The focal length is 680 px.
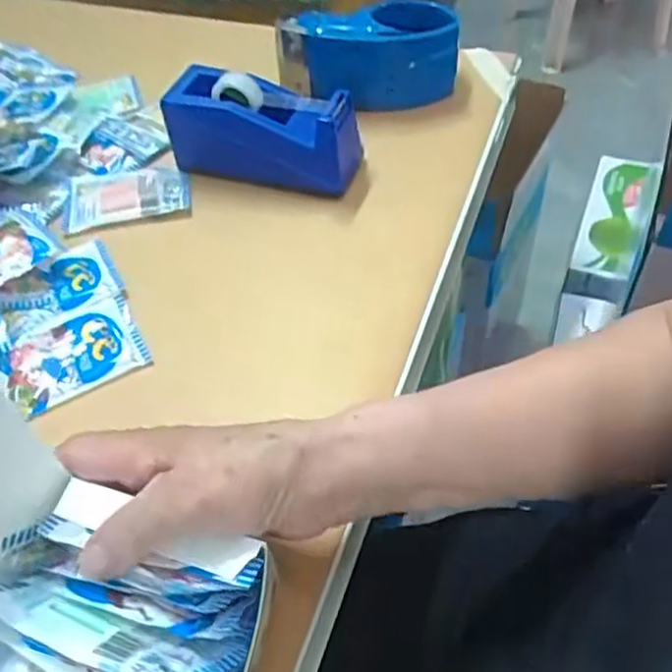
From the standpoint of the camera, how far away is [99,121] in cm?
61.6

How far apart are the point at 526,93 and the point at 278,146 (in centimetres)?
49.1

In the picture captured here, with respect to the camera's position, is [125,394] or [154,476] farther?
[125,394]

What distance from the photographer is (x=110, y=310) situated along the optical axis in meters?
0.47

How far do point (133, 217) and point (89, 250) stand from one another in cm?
4.4

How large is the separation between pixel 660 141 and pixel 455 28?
3.883 ft

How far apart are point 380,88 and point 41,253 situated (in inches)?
12.87

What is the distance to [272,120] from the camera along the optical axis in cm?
51.4

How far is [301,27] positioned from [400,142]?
133 millimetres

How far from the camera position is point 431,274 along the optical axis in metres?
0.71

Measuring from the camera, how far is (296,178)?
0.54m

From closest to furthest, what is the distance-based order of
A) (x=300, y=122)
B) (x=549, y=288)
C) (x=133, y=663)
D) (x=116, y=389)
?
(x=133, y=663), (x=116, y=389), (x=300, y=122), (x=549, y=288)

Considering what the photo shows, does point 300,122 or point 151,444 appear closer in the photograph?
point 151,444

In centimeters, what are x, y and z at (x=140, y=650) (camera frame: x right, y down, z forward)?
(-7.6, 12.2, 26.5)

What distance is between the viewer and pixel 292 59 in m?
0.61

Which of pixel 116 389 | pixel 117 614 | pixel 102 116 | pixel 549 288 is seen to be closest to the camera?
pixel 117 614

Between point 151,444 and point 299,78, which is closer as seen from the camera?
point 151,444

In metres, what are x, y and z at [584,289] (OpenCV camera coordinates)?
(0.372, -0.070, 1.021)

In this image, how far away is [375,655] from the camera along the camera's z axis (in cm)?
49.4

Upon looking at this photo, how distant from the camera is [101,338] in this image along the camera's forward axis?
46.0 centimetres

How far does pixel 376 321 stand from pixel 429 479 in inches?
17.05

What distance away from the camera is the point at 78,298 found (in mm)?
487

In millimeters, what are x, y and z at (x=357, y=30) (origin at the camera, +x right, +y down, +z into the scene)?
(18, -259, 578)
